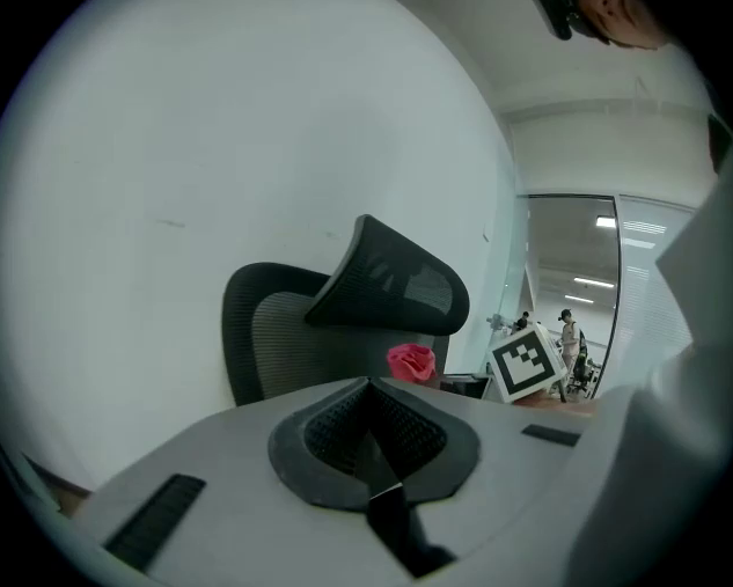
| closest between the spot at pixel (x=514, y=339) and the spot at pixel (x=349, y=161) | the spot at pixel (x=514, y=339) |
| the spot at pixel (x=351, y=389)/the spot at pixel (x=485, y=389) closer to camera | the spot at pixel (x=351, y=389) |
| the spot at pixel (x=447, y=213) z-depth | 0.553 m |
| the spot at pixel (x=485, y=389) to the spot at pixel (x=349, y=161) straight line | 0.460 m |
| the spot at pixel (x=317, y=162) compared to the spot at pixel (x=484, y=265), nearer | the spot at pixel (x=317, y=162) |
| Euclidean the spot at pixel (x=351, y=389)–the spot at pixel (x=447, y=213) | 0.644 m |
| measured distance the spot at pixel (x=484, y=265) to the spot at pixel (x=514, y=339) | 0.830 m |
